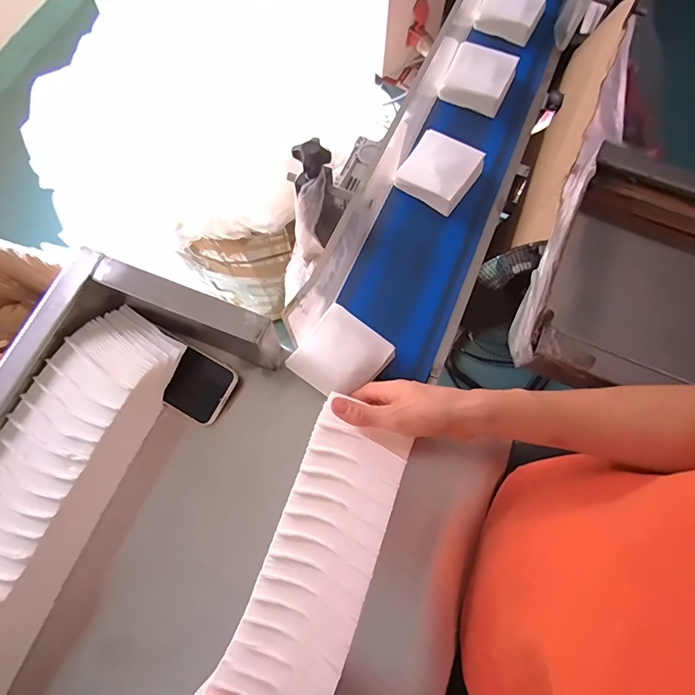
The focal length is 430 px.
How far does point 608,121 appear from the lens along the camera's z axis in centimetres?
119.8

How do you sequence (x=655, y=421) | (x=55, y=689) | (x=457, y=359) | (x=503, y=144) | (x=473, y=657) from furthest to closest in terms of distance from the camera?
(x=457, y=359), (x=503, y=144), (x=55, y=689), (x=473, y=657), (x=655, y=421)

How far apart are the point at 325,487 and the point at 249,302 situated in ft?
3.181

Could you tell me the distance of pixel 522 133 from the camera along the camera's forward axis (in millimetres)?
690

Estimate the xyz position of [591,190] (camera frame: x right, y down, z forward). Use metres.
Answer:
(0.317, -0.204, 0.559)

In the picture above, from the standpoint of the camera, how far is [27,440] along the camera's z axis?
42.0 centimetres

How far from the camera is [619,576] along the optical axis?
23.8 centimetres

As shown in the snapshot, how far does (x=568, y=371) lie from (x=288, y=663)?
1.248ft

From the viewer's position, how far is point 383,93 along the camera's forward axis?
1883mm

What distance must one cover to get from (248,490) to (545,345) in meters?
0.378

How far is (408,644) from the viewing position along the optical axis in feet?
2.021

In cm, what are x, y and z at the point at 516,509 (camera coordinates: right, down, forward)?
(15.4, 14.7, 39.2)

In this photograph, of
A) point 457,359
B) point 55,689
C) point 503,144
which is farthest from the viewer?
point 457,359

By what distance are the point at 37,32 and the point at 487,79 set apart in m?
2.176

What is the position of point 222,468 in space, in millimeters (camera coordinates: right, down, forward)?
(-151, 147, 521)

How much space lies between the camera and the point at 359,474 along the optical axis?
406 millimetres

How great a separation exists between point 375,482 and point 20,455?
342 millimetres

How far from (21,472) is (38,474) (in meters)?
0.017

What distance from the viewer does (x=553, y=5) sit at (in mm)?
732

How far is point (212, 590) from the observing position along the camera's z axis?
488 millimetres

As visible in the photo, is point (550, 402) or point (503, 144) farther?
point (503, 144)

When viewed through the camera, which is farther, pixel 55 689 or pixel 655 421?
pixel 55 689

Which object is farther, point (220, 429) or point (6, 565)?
point (220, 429)
